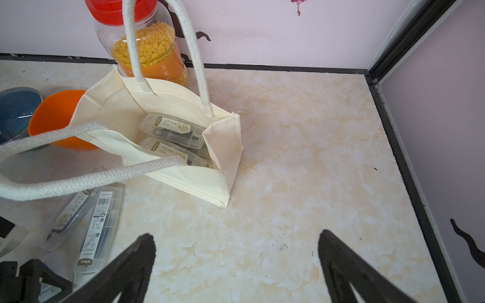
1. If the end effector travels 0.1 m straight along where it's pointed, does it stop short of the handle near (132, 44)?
Yes.
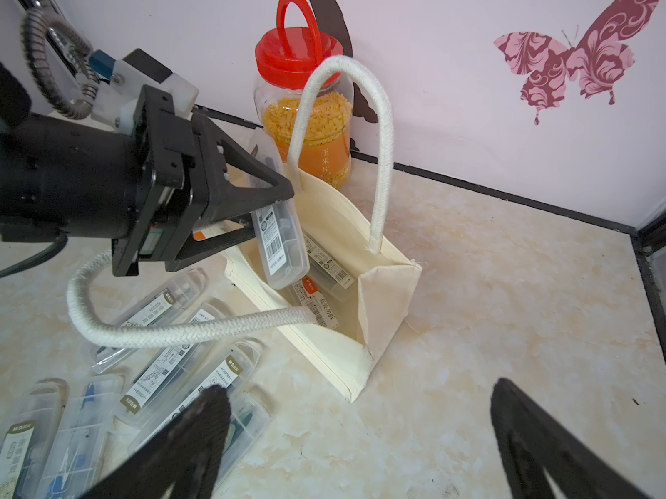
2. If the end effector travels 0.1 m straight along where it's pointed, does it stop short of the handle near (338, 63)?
Yes.
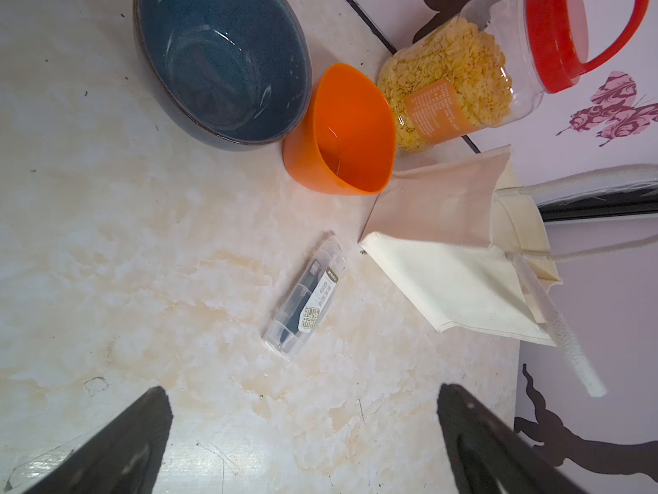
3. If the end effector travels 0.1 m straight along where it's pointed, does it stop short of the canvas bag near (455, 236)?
Yes.
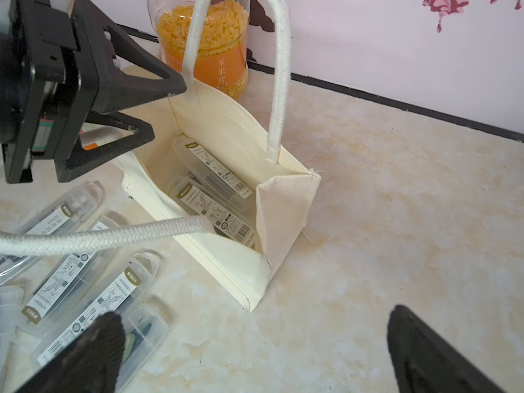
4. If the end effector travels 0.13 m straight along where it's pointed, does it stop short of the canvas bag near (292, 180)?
Yes.
